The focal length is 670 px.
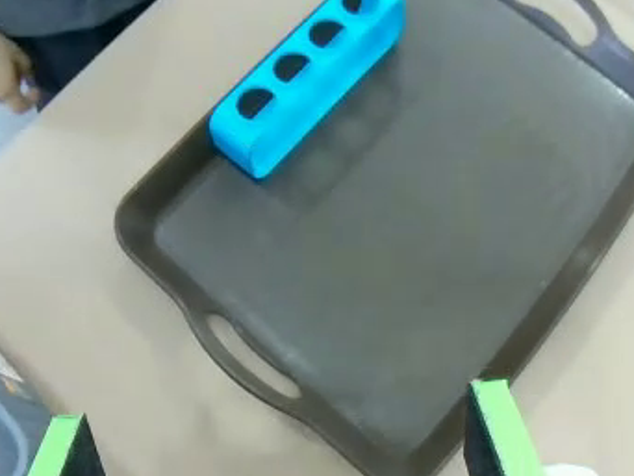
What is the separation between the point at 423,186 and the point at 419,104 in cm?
6.8

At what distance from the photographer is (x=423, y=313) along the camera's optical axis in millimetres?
469

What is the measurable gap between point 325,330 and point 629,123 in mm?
303

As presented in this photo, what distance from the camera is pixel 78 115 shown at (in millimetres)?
521

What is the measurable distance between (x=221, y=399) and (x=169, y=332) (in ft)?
0.200

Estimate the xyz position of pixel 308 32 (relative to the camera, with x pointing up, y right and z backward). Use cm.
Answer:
(14.8, -0.4, -47.2)

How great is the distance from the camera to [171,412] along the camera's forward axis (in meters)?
0.452

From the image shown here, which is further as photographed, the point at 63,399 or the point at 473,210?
the point at 473,210

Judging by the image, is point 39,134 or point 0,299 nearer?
point 0,299

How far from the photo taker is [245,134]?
45.0cm

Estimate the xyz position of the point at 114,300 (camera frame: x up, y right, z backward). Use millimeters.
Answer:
(-47, -147, -475)

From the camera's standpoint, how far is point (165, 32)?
0.544 m

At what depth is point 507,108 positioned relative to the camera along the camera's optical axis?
0.517 m

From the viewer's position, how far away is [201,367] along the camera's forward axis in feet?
1.514

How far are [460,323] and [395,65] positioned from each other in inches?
8.23

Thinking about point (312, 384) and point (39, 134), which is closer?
point (312, 384)

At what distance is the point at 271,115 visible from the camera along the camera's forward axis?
1.483 feet

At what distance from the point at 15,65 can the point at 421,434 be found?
22.53 inches

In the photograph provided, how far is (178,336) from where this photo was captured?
468mm

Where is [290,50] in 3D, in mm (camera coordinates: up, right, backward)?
(133, -17, -466)

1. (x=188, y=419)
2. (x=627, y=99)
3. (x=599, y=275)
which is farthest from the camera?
(x=627, y=99)

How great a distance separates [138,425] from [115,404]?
0.072 ft

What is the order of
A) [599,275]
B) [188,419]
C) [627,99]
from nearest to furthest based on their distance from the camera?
[188,419] → [599,275] → [627,99]
